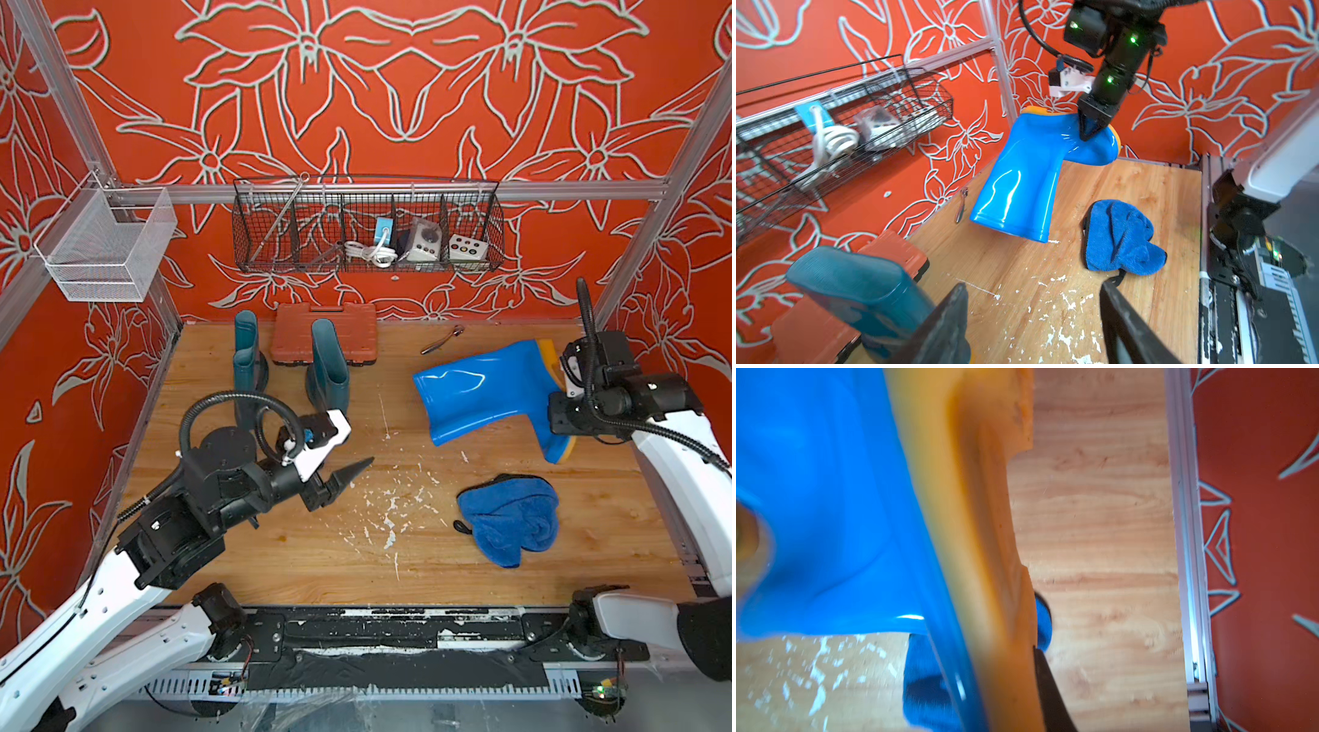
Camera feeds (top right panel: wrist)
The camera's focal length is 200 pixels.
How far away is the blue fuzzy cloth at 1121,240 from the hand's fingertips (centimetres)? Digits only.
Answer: 39
